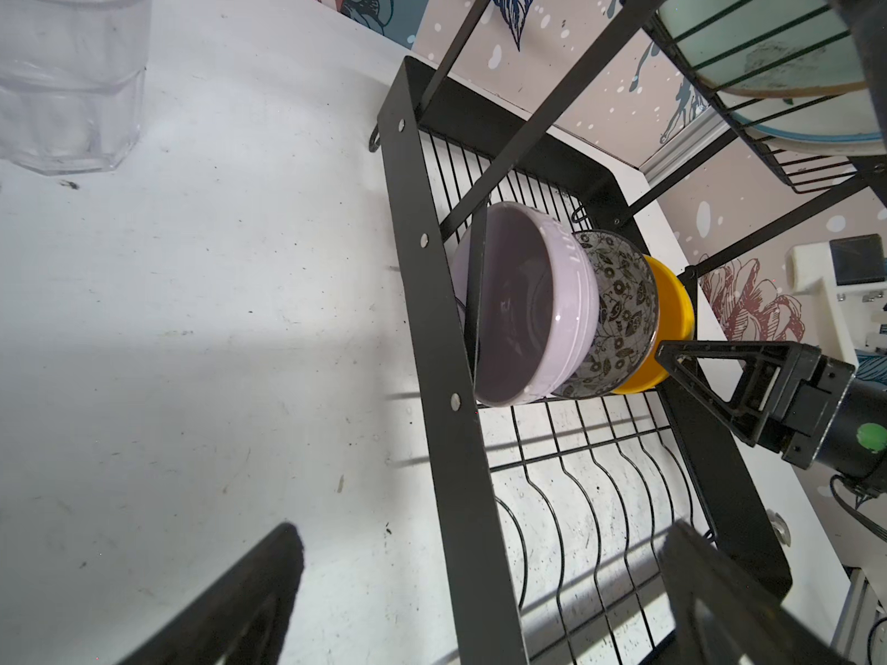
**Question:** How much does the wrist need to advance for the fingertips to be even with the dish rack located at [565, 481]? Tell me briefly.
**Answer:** 0.142 metres or so.

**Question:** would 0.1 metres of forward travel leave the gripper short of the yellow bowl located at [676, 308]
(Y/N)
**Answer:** Y.

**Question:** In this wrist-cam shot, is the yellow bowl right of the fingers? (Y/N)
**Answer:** Y.

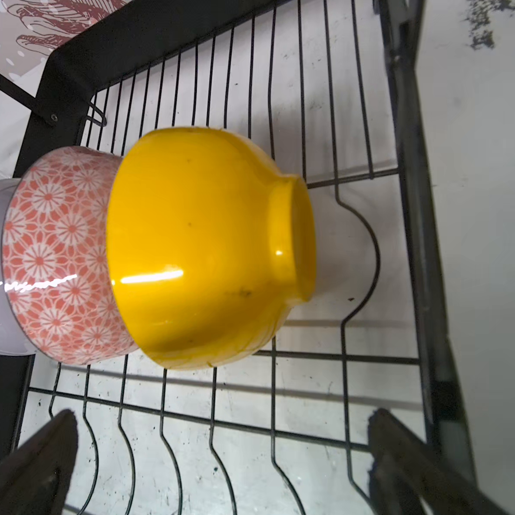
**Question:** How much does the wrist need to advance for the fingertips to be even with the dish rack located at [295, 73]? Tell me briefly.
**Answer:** 0.192 metres or so.

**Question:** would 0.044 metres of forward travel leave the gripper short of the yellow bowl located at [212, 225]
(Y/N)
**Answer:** N.

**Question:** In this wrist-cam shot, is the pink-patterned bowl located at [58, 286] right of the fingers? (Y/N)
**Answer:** N.

